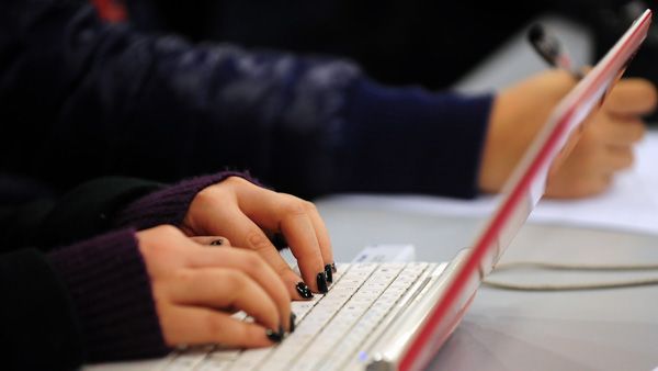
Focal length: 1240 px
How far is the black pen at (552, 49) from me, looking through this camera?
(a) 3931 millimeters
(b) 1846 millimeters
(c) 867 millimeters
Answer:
(c) 867 millimeters
